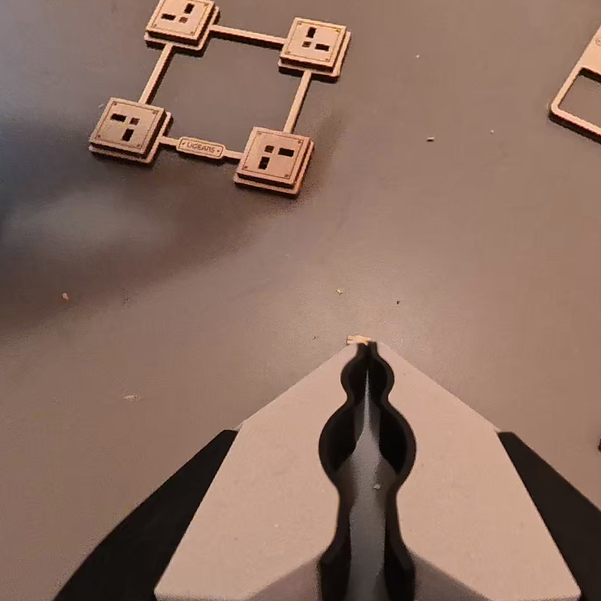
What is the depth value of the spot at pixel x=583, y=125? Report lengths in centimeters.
18.1 centimeters

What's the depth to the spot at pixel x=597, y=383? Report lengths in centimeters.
13.7 centimeters

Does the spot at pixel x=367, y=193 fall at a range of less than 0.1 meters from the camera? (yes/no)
no

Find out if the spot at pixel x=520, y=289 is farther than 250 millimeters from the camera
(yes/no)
no

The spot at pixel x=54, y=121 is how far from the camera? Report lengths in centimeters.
21.7 centimeters

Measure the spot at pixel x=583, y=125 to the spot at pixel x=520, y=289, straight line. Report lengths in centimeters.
7.6 centimeters

